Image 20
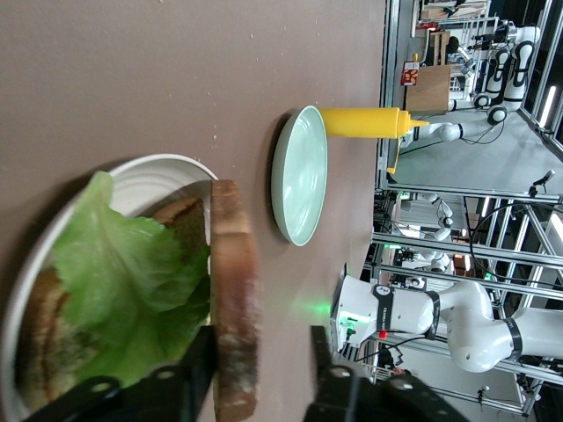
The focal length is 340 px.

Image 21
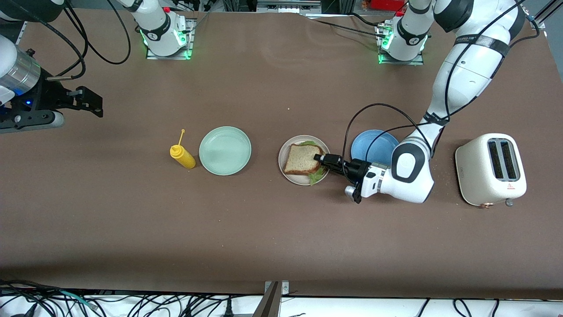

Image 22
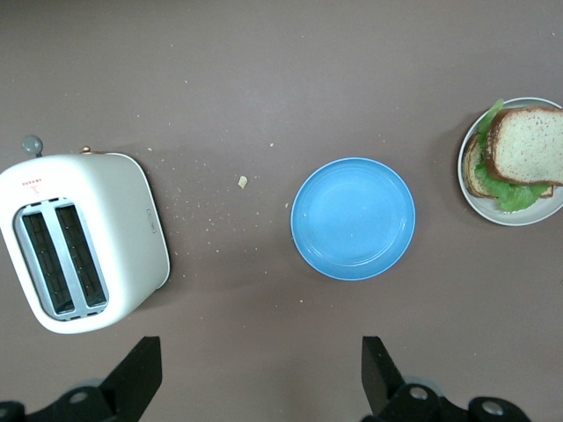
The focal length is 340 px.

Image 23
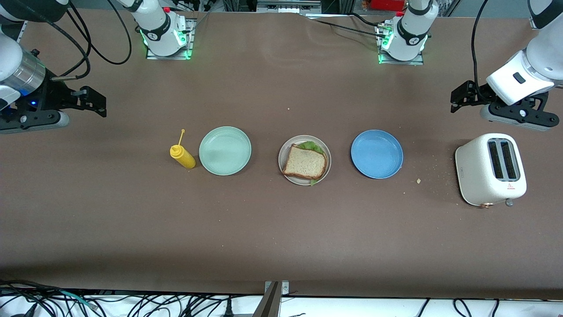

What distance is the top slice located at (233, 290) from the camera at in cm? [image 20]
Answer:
The camera is 14.4cm from the top slice located at (233, 290).
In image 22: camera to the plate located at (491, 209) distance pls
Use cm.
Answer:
That's 55.1cm.
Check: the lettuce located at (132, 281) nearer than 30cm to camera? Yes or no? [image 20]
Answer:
Yes.
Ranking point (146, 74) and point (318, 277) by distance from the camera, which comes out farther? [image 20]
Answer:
It would be point (318, 277).
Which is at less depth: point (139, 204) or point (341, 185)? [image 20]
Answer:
Point (139, 204) is nearer.
